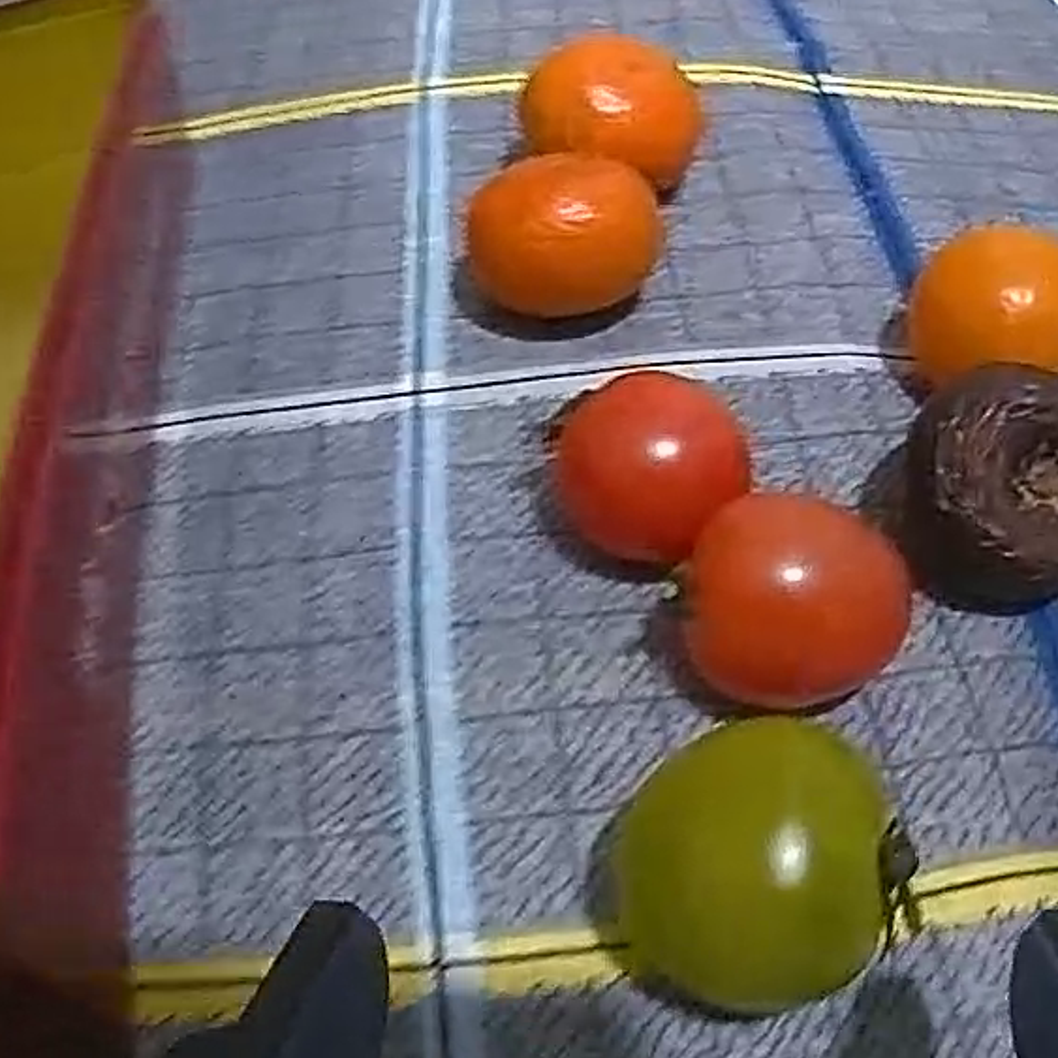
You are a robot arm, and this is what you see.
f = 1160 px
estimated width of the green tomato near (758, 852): 3.5 cm
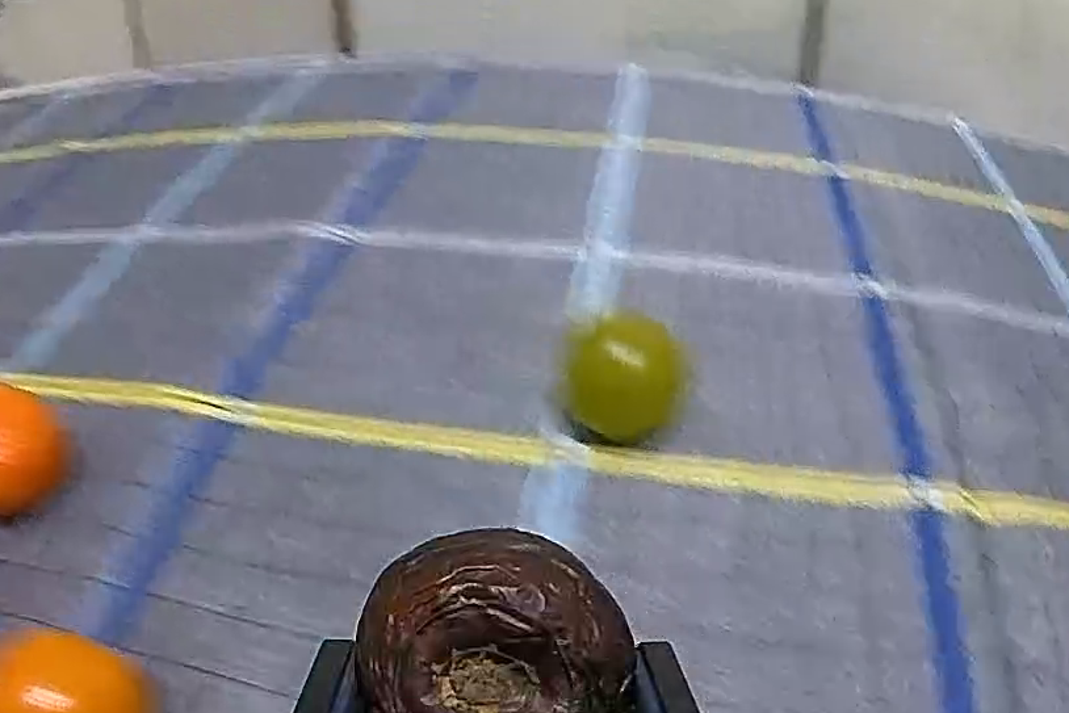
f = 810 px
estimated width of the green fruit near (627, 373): 3.4 cm
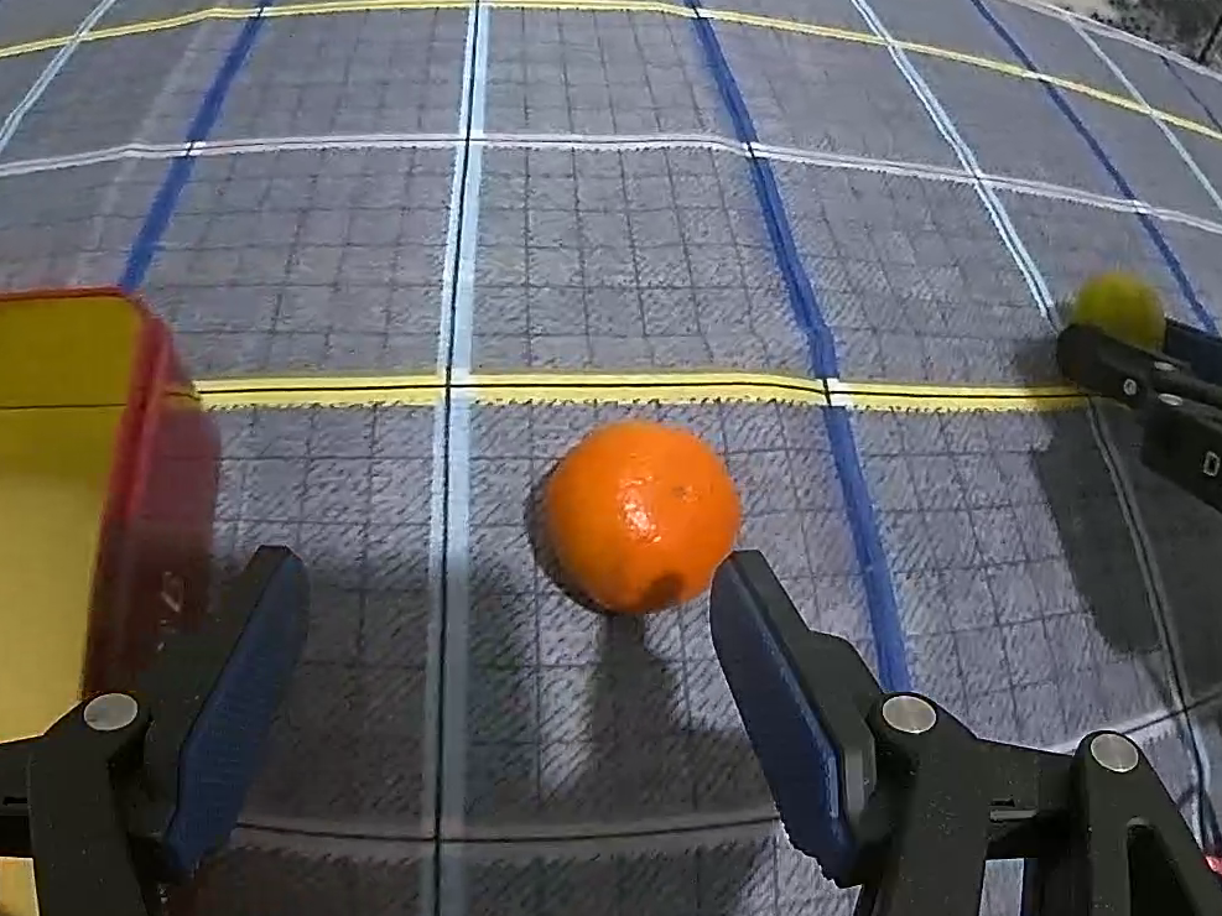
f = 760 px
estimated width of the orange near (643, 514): 4.0 cm
